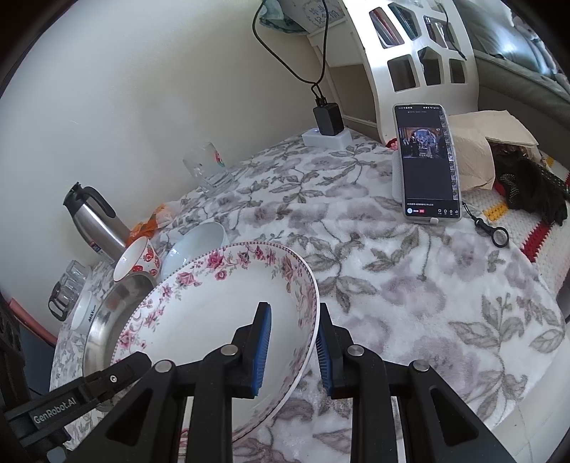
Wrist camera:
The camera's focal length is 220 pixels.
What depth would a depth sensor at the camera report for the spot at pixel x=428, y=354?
0.144 m.
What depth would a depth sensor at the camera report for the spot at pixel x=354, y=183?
0.323 m.
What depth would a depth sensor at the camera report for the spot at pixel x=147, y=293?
0.292 m.
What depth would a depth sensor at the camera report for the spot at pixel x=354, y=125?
0.497 m.
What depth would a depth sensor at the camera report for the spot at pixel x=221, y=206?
0.434 m.
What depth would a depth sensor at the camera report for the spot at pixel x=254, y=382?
0.068 m.
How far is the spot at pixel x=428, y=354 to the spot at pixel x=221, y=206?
0.429 m.
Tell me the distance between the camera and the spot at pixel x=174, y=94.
0.426 m.
